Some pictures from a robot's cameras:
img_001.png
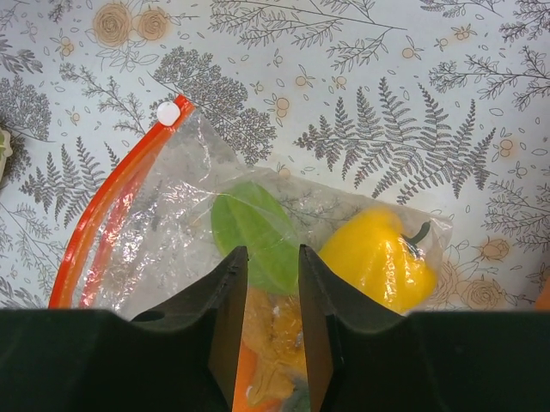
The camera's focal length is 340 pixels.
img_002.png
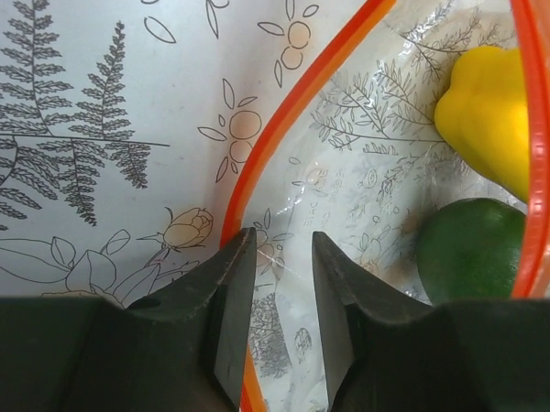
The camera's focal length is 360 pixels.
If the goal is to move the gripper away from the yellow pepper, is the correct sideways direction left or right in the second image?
left
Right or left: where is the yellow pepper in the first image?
right
